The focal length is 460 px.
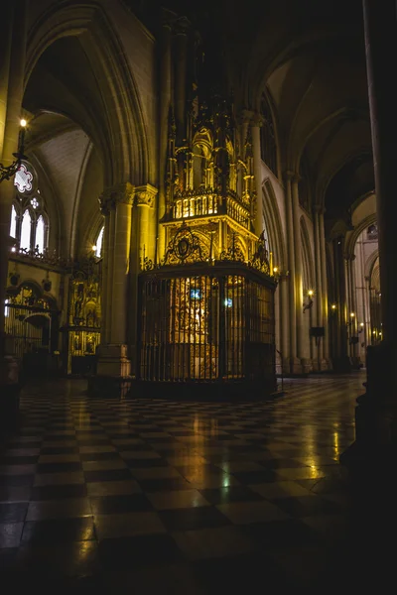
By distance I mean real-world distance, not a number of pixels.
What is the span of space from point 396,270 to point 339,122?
26346 mm

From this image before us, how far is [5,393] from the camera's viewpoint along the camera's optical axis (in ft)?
23.0

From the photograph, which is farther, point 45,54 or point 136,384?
point 45,54

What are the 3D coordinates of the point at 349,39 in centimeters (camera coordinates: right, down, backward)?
(672, -1148, -2023)

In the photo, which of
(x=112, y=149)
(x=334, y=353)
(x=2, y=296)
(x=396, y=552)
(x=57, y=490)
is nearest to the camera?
(x=396, y=552)

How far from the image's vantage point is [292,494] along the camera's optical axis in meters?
3.36

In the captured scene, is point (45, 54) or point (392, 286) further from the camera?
point (45, 54)

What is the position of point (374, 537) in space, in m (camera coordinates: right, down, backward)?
(0.98, 1.34, -2.54)

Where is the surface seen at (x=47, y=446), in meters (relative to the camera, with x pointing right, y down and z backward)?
(-1.66, 1.64, -5.00)

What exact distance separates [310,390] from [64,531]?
12553 millimetres

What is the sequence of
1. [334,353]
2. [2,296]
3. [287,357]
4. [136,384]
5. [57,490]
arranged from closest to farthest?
[57,490] → [2,296] → [136,384] → [287,357] → [334,353]

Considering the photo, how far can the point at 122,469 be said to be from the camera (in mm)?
4035

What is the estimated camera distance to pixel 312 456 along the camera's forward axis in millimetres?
4629

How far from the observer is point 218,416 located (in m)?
7.92

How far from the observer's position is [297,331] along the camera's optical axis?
76.7ft

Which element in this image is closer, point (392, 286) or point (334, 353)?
point (392, 286)

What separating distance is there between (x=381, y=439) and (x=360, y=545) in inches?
75.0

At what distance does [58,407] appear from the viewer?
907 centimetres

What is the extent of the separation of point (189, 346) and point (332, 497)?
26.6ft

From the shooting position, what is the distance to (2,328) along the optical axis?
7.48 metres

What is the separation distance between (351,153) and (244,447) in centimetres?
2887

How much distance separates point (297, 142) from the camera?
83.4 ft

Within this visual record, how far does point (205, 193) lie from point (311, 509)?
11.8 m
